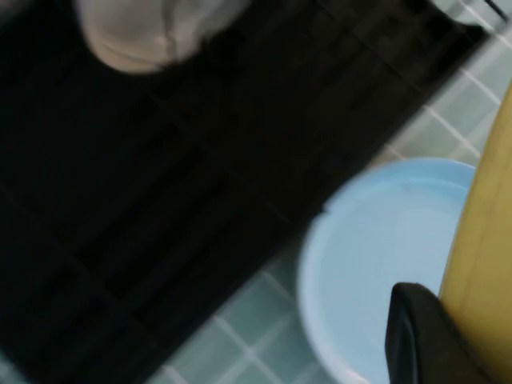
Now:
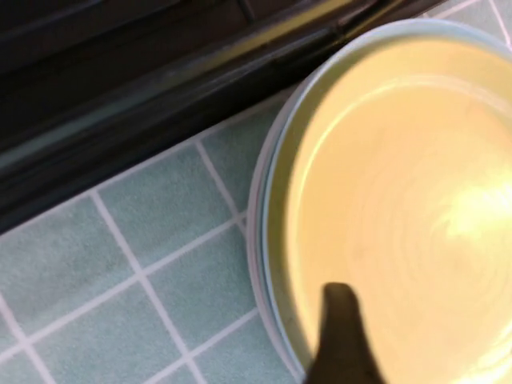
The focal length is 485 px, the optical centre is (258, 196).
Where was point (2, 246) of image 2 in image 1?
[192, 368]
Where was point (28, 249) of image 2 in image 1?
[204, 365]
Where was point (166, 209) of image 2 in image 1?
[268, 321]
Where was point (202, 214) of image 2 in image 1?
[290, 318]
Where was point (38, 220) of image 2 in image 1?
[205, 348]
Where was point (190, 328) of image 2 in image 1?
out of view
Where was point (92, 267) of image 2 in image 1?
[239, 366]
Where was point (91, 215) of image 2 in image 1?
[230, 337]
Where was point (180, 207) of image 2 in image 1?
[276, 317]
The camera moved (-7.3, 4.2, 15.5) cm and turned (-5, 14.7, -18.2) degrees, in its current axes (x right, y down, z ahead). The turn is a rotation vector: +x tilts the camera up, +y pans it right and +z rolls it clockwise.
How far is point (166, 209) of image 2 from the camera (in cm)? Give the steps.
In image 1: (268, 321)
Lens distortion: small
With the camera's turn undone = (268, 321) rotated by (5, -14.7, 18.2) degrees = (110, 258)
Shift in x = 110 - 166 = -56 px
Pixels from centre = 110 - 258 = -148 px
Depth = (focal length * move right - pixels from centre * move ahead) / shift = (485 * (-7.3) - (-148) * 15.5) / (-56) = (-3540.5 - (-2294)) / (-56) = -1246.5 / (-56) = 22.3 cm
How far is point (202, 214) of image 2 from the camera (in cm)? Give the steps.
In image 1: (290, 318)
Lens distortion: small
With the camera's turn undone = (290, 318) rotated by (5, -14.7, 18.2) degrees = (133, 261)
Shift in x = 133 - 202 = -69 px
Pixels from centre = 133 - 258 = -125 px
Depth = (focal length * move right - pixels from centre * move ahead) / shift = (485 * (-7.3) - (-125) * 15.5) / (-69) = (-3540.5 - (-1937.5)) / (-69) = -1603 / (-69) = 23.2 cm
